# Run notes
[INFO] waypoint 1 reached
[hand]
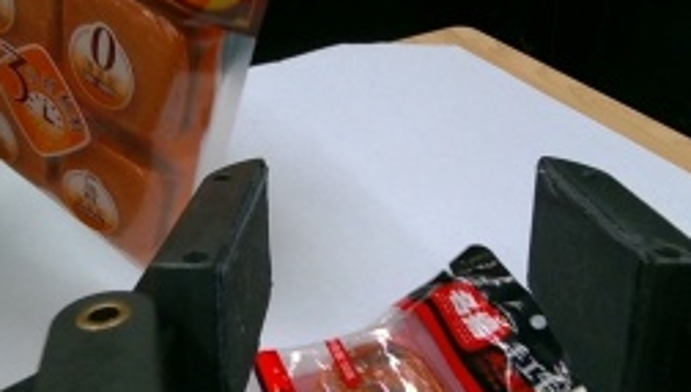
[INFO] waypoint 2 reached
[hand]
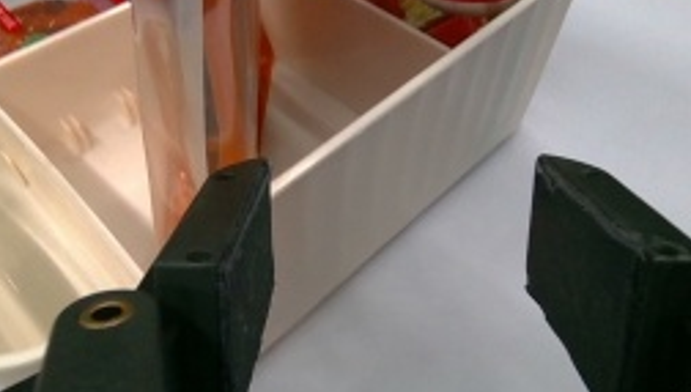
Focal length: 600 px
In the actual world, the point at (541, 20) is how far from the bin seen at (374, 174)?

8.5 centimetres

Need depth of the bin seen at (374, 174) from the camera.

17.1 centimetres

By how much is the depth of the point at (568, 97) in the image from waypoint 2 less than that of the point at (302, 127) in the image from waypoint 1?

22.4 centimetres

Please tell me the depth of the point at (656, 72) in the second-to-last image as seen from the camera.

154.6 centimetres

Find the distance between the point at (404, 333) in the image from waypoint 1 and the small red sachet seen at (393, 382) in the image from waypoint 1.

3.3 centimetres

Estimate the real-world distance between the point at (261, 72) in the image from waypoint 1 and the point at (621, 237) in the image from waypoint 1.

55.2 centimetres

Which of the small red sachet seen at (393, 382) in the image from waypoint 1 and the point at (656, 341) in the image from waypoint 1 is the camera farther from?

the small red sachet seen at (393, 382) in the image from waypoint 1

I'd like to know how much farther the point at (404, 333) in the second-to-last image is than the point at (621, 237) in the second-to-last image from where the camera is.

23.7 centimetres

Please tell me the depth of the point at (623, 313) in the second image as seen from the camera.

7.3 centimetres

